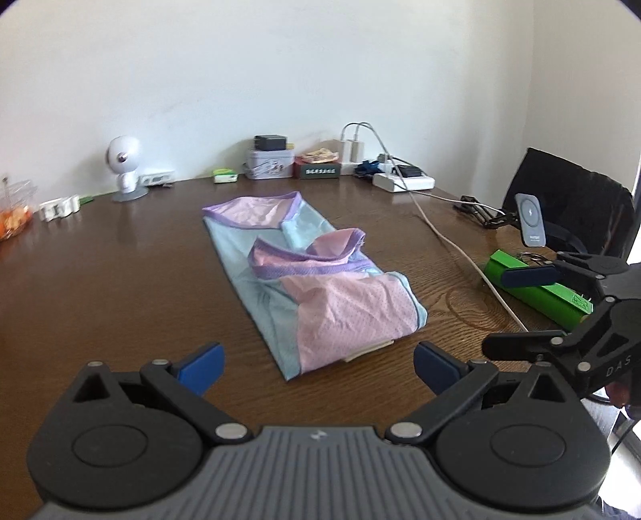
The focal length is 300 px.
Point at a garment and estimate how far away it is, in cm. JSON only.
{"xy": [319, 302], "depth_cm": 22.0}
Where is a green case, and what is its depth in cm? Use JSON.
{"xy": [557, 302], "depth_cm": 26.9}
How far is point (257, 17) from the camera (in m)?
0.50
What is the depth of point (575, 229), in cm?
64.3
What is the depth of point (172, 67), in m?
0.49
